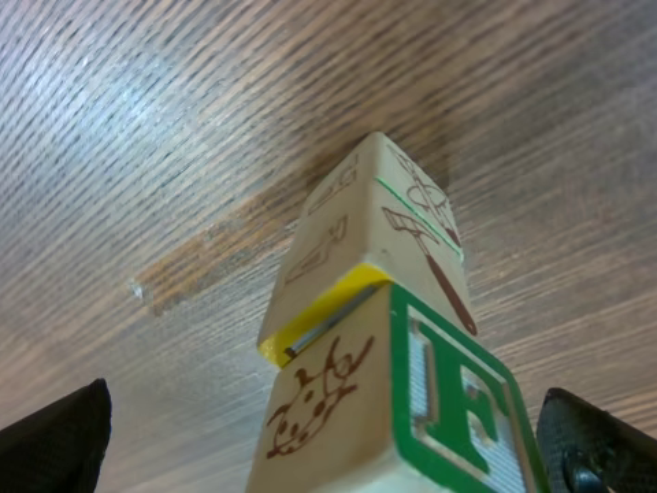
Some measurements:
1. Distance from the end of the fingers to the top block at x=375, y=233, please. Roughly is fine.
About 4 cm from the top block at x=375, y=233.
